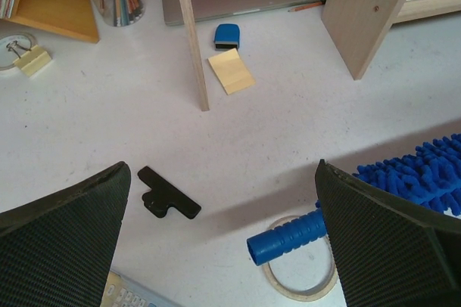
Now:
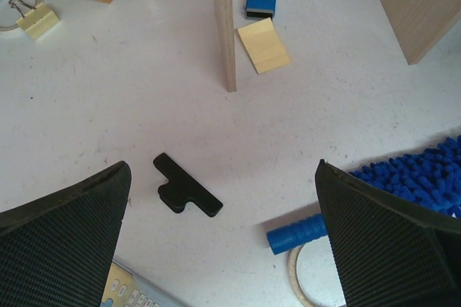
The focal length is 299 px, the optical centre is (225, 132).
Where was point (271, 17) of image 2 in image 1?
[236, 48]
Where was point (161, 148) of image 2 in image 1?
[144, 162]
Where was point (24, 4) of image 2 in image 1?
[20, 47]
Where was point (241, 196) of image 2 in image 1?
[217, 198]
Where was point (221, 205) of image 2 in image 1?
[199, 208]
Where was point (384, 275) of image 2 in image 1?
on the gripper
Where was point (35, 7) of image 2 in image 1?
[30, 49]
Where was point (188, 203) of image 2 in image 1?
[169, 208]
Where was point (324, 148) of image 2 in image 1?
[288, 153]
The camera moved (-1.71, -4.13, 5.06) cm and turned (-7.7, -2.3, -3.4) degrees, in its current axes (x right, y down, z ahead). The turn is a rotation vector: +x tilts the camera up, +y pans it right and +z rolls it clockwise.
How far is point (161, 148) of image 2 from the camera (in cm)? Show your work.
In image 1: (144, 162)
Lens distortion: small
Without the rotation = (144, 162) rotated by (7.7, 2.3, 3.4) degrees = (157, 117)
Parallax in y = 117 - 148 = -31 px
Pixels from centre = 117 - 132 = -15 px
Depth = (focal length · move down - pixels from centre · move ahead) / parallax = (299 · (-4.13) - (-15) · 5.06) / (-31) = (-1234.87 - (-75.9)) / (-31) = -1158.97 / (-31) = 37.4 cm
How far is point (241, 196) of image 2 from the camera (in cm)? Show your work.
In image 1: (217, 198)
Lens distortion: small
Without the rotation = (217, 198) rotated by (7.7, 2.3, 3.4) degrees = (226, 157)
Parallax in y = 157 - 196 = -39 px
Pixels from centre = 157 - 132 = 25 px
Depth = (focal length · move down - pixels from centre · move ahead) / parallax = (299 · (-4.13) - 25 · 5.06) / (-39) = (-1234.87 - 126.5) / (-39) = -1361.37 / (-39) = 34.9 cm
